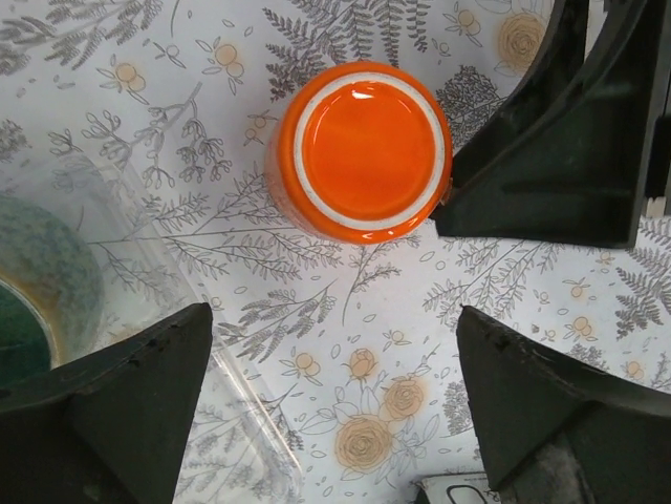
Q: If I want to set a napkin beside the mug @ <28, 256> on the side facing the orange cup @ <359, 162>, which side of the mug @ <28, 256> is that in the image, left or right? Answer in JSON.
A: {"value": "right"}
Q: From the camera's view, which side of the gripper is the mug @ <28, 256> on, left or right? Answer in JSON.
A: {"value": "left"}
